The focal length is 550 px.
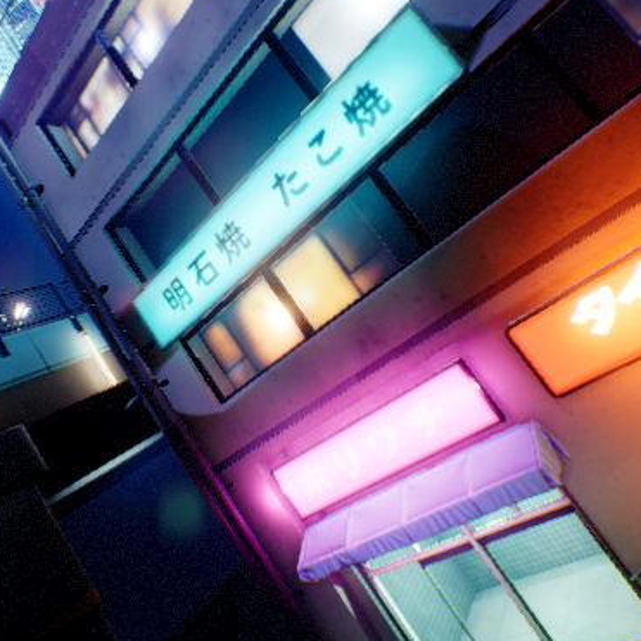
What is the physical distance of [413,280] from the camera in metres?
8.86

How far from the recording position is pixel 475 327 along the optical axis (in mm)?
8629

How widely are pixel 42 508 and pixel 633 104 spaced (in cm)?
1359

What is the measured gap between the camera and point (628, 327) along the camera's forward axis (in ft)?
25.8

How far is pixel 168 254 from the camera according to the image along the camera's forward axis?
38.8 feet

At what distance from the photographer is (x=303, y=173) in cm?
911

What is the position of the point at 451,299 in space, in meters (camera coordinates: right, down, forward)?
(1.96, -0.35, 8.68)

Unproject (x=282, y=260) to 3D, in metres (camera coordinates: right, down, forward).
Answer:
(-0.77, -1.19, 10.55)

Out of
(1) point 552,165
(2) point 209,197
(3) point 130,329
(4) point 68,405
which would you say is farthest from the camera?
(4) point 68,405

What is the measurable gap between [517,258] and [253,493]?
275 inches

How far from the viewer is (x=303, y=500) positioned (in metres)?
11.1

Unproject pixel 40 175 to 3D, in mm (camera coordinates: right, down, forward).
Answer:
(-6545, -3398, 12121)

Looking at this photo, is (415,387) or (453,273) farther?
(415,387)

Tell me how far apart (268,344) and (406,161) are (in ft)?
14.7

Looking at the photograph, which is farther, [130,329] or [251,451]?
[130,329]

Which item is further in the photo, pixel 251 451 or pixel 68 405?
pixel 68 405

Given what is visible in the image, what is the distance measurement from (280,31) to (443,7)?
3.02 m

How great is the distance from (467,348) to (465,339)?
0.46ft

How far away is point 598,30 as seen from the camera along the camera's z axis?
755cm

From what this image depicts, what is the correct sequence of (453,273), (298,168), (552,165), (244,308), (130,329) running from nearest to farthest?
(552,165) < (453,273) < (298,168) < (244,308) < (130,329)

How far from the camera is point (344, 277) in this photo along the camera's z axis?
10070 millimetres

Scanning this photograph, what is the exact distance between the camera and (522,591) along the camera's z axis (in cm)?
1252

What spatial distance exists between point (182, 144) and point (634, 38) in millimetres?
7526
